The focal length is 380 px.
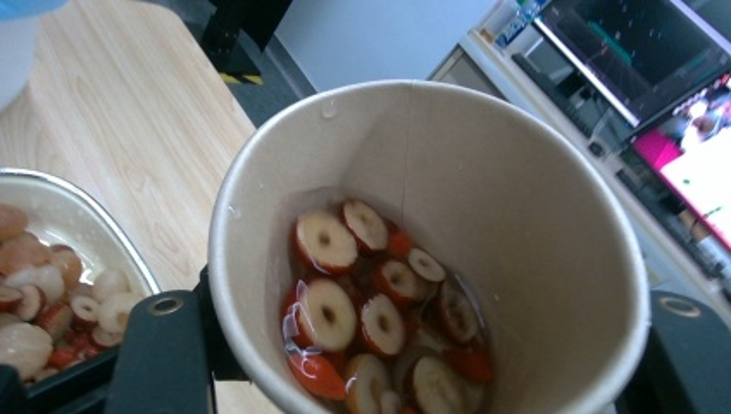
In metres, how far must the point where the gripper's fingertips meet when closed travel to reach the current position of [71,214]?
0.20

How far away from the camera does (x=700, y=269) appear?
1141mm

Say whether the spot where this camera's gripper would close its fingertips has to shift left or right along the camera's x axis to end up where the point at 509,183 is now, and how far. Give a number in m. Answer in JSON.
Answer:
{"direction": "right", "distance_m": 0.028}

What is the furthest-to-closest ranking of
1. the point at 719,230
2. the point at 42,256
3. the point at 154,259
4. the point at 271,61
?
the point at 271,61 → the point at 719,230 → the point at 154,259 → the point at 42,256

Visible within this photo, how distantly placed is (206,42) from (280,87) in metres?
0.34

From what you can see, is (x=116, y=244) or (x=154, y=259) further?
(x=154, y=259)

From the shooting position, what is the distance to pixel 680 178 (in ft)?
4.41

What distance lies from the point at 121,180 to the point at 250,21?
1.36 metres

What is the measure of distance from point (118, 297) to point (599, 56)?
1734 mm

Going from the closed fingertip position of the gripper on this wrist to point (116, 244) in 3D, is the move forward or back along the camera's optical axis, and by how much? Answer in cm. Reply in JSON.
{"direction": "forward", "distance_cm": 9.2}

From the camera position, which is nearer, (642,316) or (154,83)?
(642,316)

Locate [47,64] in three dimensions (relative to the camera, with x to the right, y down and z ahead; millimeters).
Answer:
(-331, -148, 388)

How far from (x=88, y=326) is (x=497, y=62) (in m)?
1.36

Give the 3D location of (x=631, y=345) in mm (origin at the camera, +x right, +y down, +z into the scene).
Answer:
(41, 22, 57)

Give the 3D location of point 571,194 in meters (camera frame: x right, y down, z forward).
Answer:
(0.045, -0.003, 0.081)

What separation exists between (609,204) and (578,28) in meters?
1.72

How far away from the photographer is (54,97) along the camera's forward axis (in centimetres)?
37.1

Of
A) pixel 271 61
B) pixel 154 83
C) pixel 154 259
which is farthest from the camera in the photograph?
pixel 271 61

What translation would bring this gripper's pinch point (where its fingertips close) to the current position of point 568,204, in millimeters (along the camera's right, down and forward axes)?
(36, -7, -30)

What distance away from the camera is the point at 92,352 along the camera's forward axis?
184 mm

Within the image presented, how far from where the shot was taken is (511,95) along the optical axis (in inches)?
49.92

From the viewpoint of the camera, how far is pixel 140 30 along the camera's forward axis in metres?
0.50

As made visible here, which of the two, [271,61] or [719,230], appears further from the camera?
[271,61]

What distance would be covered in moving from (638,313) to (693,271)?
1383 millimetres

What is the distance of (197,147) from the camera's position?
1.455 ft

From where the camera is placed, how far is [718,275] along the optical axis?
4.031 feet

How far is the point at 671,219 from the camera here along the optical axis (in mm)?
1326
